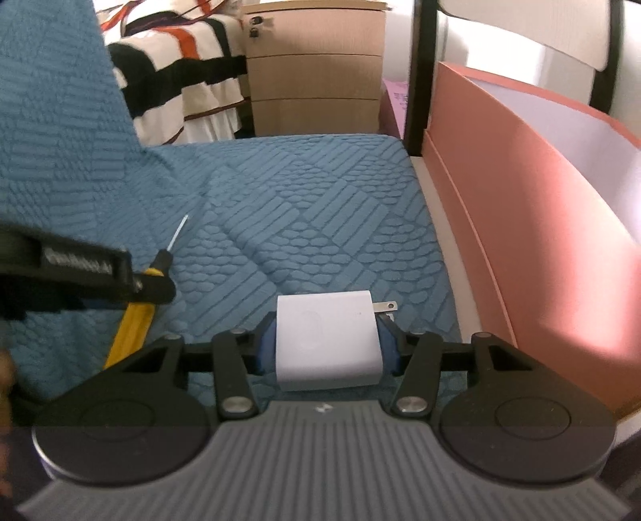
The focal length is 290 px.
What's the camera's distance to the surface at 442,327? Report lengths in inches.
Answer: around 7.1 inches
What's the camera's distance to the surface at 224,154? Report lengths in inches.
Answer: around 13.5 inches
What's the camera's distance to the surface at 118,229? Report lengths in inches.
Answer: around 10.2 inches
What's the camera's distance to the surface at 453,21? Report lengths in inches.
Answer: around 33.2 inches
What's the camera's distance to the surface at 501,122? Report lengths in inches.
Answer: around 5.8 inches
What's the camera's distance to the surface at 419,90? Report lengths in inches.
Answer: around 12.1 inches
